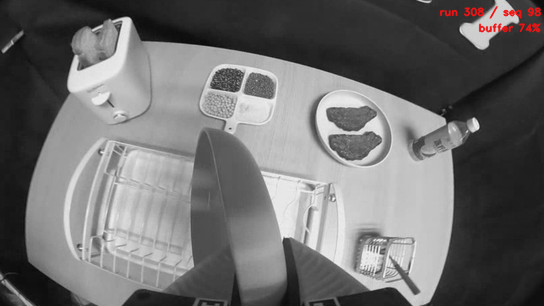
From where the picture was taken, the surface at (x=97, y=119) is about 0.368 m away.
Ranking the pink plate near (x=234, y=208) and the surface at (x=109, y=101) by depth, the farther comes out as the surface at (x=109, y=101).
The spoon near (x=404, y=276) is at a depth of 0.277 m.
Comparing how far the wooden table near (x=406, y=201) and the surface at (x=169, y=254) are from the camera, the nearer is the surface at (x=169, y=254).
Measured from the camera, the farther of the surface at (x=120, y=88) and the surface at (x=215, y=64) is the surface at (x=215, y=64).
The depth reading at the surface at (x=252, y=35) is 0.510 m.
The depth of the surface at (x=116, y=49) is 0.260 m.
